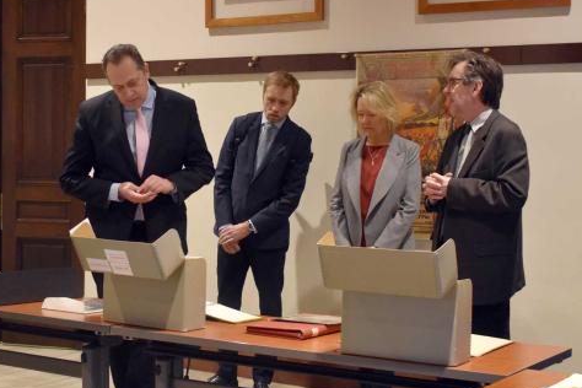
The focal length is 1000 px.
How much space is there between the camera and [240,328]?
3.21 m

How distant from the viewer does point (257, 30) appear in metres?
5.57

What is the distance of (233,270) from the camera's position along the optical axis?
513 centimetres

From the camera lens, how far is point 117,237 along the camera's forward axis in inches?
160

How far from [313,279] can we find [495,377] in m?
2.94

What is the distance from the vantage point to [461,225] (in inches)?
140

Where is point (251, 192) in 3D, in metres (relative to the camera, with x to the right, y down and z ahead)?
(-0.20, -0.01, 5.05)

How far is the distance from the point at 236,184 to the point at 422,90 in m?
1.05

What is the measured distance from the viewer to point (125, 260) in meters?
3.12

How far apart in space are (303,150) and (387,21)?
2.58 ft

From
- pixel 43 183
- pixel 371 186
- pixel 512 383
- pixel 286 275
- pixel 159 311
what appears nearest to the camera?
pixel 512 383

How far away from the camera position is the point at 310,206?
543cm

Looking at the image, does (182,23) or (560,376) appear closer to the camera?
(560,376)

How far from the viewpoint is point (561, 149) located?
4681 millimetres

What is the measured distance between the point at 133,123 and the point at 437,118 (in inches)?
63.6

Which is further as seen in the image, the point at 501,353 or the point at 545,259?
the point at 545,259

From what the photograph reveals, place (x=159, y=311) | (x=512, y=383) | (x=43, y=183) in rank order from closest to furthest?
(x=512, y=383), (x=159, y=311), (x=43, y=183)

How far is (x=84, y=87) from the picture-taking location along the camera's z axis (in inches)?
251

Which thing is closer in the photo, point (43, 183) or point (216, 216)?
point (216, 216)

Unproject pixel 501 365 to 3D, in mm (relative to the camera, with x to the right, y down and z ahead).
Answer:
(554, 450, 2642)

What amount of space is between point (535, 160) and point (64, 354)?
3292mm

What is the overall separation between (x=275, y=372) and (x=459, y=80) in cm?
246

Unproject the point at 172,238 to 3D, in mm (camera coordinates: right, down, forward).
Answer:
(-361, 136, 3053)
